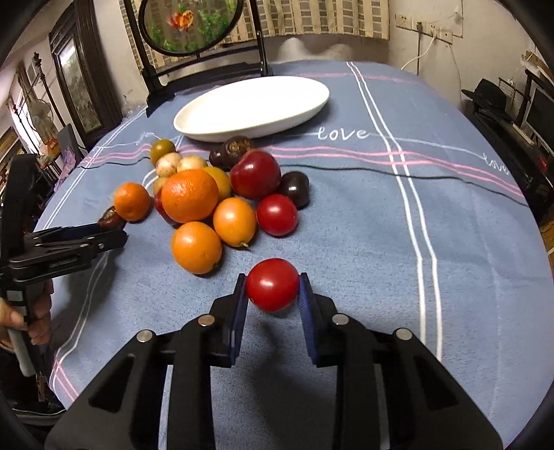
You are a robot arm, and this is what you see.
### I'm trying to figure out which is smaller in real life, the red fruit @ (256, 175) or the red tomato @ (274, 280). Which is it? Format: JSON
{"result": "red tomato"}

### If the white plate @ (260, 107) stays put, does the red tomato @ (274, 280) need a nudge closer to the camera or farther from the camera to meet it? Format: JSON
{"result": "farther"}

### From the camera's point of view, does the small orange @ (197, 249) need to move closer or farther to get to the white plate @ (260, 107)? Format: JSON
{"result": "farther"}

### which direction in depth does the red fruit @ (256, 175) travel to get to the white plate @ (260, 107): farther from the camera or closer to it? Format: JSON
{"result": "farther"}

